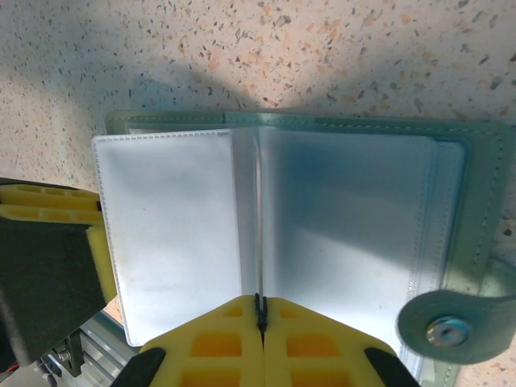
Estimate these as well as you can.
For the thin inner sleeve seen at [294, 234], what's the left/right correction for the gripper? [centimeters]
Right by 1.3 centimeters
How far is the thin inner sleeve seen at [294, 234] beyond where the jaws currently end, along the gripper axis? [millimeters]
About 42 millimeters
